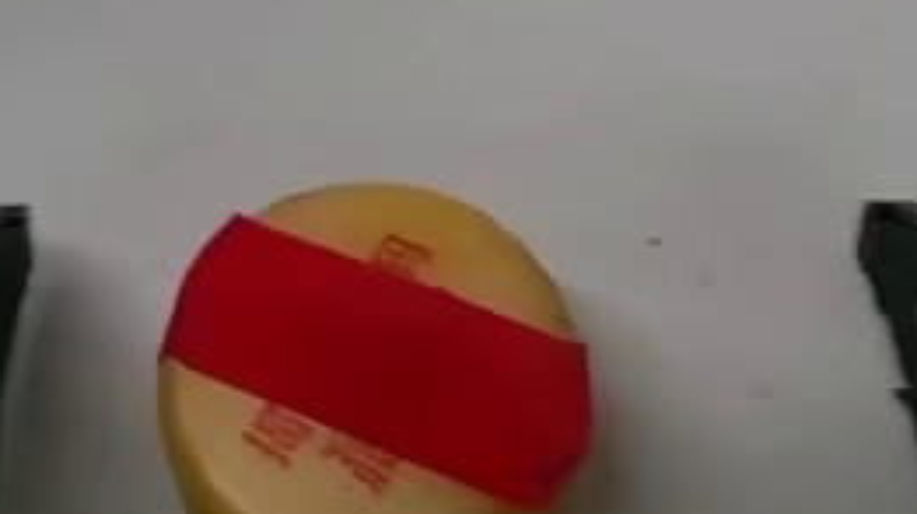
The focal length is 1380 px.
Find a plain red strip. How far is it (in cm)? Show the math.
Pixel: (376, 354)
Endpoints: (185, 280), (585, 440)
Apparent size = √((585 − 185)² + (440 − 280)²) = 431 px
Physical size ≈ 2.9 cm
Depth = focal length × physical size / apparent size = 1380 × 2.9 / 431 = 9.3 cm
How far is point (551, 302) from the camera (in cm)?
9.6
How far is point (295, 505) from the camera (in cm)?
8.9
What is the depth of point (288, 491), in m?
0.09
